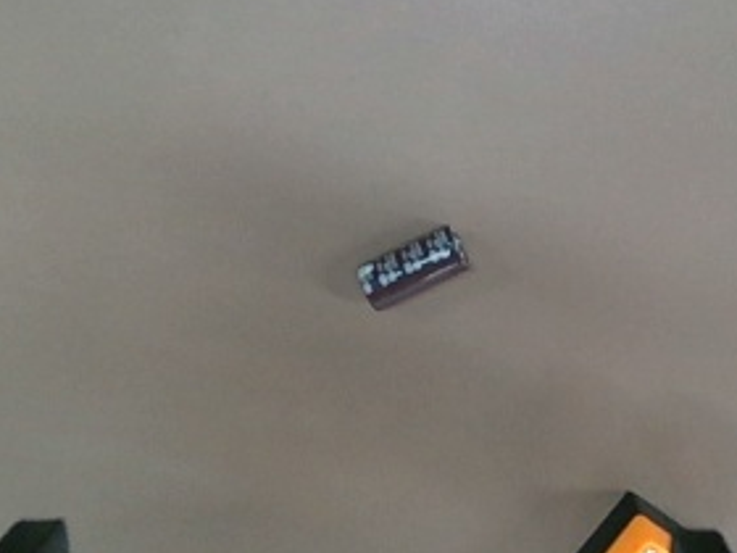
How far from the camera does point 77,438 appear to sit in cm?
67.1

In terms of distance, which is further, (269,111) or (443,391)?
(443,391)

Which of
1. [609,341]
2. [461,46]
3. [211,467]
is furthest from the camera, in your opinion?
[211,467]

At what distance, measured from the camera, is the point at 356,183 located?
615 millimetres

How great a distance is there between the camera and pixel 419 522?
67.1cm

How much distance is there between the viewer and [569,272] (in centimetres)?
62.1

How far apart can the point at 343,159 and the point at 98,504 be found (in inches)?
10.87

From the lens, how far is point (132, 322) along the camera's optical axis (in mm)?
648

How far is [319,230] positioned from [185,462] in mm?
175

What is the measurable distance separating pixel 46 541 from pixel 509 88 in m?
0.484

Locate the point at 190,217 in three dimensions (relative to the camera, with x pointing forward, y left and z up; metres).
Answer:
(0.628, 0.107, 0.037)

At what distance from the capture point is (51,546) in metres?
0.154

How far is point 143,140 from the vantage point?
61.7 cm

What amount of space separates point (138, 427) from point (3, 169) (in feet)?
0.592

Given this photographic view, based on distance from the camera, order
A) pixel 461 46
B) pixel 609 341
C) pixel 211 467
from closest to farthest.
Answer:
pixel 461 46
pixel 609 341
pixel 211 467

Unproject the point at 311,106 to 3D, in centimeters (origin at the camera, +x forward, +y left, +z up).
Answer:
(60.4, 3.3, 10.1)

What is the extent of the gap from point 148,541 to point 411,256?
260 mm

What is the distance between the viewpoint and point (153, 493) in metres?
0.678

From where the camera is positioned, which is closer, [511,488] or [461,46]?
[461,46]

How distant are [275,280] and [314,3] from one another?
0.169m

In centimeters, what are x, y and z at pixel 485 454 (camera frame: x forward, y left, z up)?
(65.5, -7.5, -11.2)

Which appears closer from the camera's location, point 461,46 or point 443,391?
point 461,46

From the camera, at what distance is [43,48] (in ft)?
1.990
